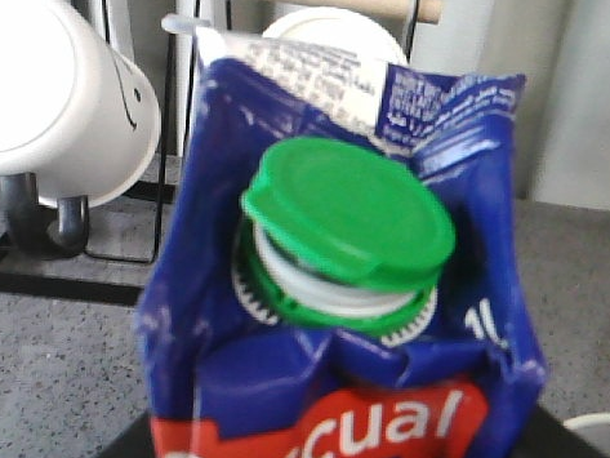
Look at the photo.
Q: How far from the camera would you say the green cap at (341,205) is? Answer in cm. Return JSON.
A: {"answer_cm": 7.5}
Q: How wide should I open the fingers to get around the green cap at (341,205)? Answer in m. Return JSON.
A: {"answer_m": 0.024}
